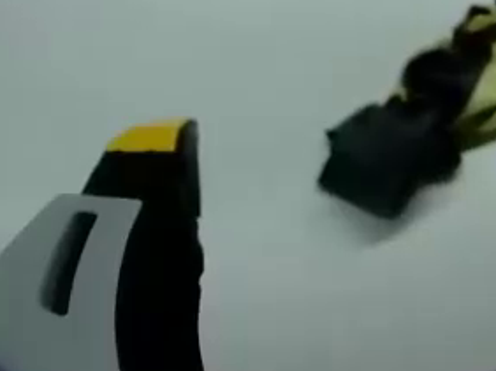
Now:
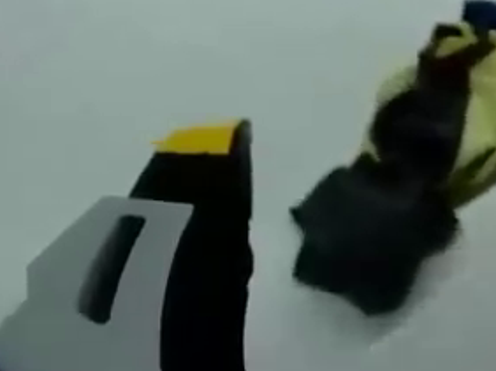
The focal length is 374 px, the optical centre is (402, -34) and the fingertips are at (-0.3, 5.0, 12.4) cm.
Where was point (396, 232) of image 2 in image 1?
[409, 149]
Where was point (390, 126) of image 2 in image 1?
[419, 73]
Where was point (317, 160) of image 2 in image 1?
[353, 98]
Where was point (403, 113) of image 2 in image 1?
[432, 70]
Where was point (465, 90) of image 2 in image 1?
[486, 58]
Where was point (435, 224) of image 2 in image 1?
[443, 157]
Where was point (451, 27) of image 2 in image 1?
[482, 8]
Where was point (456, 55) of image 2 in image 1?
[483, 30]
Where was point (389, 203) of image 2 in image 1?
[407, 130]
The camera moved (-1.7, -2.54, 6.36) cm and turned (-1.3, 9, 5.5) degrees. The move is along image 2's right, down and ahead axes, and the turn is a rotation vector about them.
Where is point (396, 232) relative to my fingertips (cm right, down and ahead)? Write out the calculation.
In image 1: (409, 149)
Lens distortion: too large to triangulate
Depth by eye ≈ 15.7 cm
Right of the camera ≈ -0.3 cm
Down from the camera ≈ 13.7 cm
Offset = (right, down, depth) - fingertips = (-0.3, 13.7, 15.7) - (-0.3, 5.0, 12.4) = (0.0, 8.7, 3.3) cm
Would closing now pinch that exact spot? no
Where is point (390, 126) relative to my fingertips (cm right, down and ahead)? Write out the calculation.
In image 1: (419, 73)
Lens distortion: too large to triangulate
Depth by eye ≈ 22.5 cm
Right of the camera ≈ -0.8 cm
Down from the camera ≈ 10.3 cm
Offset = (right, down, depth) - fingertips = (-0.8, 10.3, 22.5) - (-0.3, 5.0, 12.4) = (-0.5, 5.3, 10.1) cm
Would closing now pinch that exact spot? no
